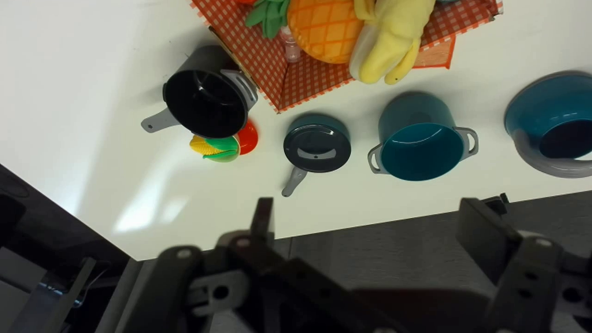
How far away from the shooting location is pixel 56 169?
736 millimetres

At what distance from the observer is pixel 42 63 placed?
54.0cm

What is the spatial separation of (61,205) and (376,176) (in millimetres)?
766

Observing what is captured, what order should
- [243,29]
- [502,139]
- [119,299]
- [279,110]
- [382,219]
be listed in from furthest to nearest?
[119,299] → [382,219] → [502,139] → [279,110] → [243,29]

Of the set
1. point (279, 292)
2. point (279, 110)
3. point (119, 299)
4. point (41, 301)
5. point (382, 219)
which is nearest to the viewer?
point (279, 292)

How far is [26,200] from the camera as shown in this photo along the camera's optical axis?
2620 mm

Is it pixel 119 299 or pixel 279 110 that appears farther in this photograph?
pixel 119 299

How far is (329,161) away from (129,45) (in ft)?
1.18

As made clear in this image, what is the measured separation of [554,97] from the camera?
44.0 centimetres

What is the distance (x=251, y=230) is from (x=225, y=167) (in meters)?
0.58

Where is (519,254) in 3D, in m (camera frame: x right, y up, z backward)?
(0.070, -0.027, -0.107)

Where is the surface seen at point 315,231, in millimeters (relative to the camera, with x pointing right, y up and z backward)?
(44, -155, -828)

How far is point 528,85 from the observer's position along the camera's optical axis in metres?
0.48

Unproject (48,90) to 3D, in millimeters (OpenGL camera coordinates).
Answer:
(-424, 132, -580)

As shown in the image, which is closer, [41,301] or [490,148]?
[490,148]

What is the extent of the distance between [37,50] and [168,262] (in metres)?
0.59

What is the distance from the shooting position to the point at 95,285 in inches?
133.28

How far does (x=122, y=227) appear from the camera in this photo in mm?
898

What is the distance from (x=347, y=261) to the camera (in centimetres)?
117.4

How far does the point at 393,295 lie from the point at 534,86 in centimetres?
50.0

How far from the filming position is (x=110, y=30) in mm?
490

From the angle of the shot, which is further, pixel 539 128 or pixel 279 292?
pixel 539 128

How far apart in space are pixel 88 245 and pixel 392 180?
3.24m
